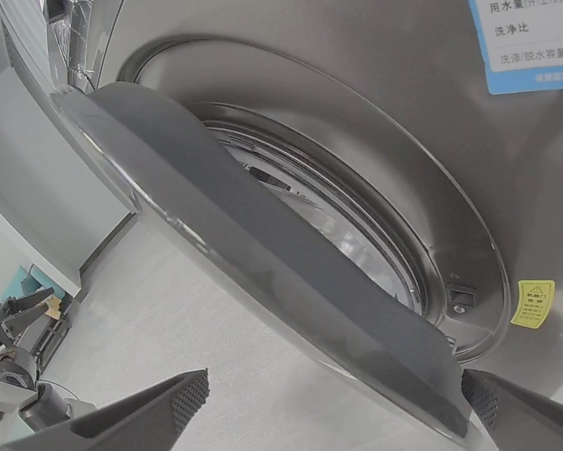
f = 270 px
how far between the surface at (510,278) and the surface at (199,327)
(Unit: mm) about 1150 millimetres
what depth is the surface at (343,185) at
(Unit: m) about 0.15 metres
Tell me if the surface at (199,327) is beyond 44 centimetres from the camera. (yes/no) yes
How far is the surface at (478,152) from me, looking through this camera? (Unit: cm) about 8 centimetres
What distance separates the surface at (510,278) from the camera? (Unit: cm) about 11 centimetres
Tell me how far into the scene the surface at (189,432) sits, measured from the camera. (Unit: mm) about 730 millimetres
